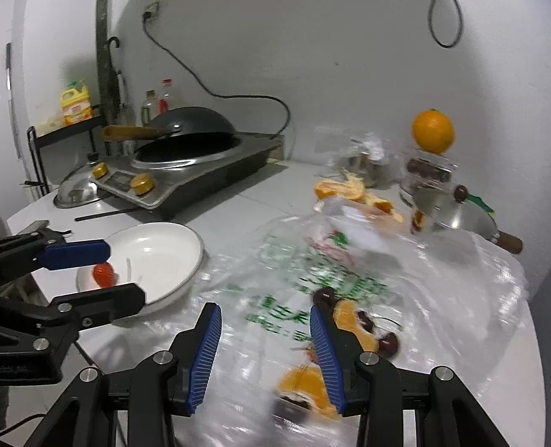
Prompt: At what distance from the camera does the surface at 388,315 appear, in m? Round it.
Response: 0.26

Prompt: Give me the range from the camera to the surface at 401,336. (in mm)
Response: 230

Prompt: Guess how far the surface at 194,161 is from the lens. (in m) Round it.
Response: 0.48

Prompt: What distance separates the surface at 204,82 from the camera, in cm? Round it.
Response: 77

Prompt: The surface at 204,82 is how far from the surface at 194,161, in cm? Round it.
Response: 47

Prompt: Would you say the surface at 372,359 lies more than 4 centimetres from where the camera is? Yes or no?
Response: Yes

